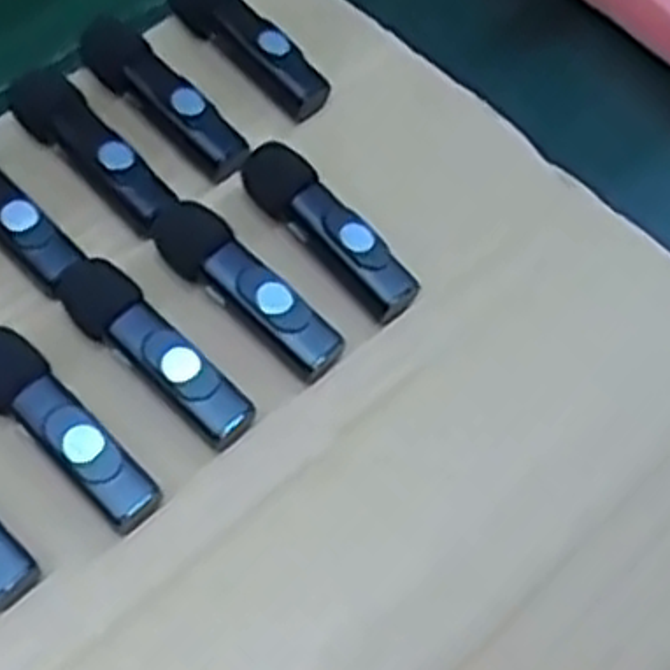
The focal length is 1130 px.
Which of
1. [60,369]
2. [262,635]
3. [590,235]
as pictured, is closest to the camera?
[262,635]

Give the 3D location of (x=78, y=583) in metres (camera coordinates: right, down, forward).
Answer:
(-0.064, 0.062, 0.277)

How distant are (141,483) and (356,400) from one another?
0.224 ft

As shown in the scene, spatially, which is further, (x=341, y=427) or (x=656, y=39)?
(x=656, y=39)

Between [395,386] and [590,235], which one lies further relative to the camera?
[590,235]

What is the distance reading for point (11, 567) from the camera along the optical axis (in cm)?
26.9

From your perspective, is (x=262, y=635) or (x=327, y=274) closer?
(x=262, y=635)

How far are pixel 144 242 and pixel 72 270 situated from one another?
0.087 feet

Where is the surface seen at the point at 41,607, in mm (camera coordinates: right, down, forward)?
(-72, 67, 273)

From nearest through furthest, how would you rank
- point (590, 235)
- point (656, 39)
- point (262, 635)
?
point (262, 635) → point (590, 235) → point (656, 39)

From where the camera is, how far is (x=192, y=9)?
36.8cm

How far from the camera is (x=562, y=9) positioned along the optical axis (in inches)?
18.82

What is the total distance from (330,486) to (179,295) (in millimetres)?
71

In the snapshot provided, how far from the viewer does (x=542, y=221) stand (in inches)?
14.30

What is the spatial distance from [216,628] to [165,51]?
7.78 inches

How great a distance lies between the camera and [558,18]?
1.565 feet

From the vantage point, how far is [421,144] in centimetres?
36.7

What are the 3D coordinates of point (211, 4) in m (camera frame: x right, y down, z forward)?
(-0.040, -0.106, 0.364)

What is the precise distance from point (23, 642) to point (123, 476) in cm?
4.7

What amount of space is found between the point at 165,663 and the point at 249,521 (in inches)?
1.67

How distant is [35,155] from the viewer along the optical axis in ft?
1.122

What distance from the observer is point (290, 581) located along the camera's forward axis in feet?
0.941

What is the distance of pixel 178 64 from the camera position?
376mm
